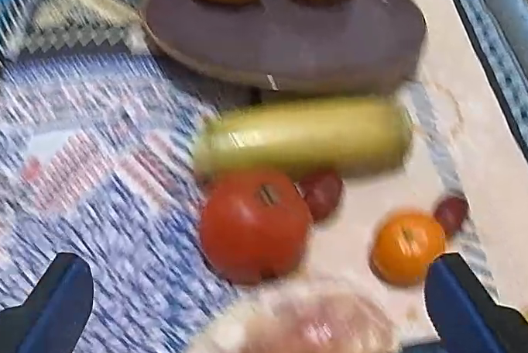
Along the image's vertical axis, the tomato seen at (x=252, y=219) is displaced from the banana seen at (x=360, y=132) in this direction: down.
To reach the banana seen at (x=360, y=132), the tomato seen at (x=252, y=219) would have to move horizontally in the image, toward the right.
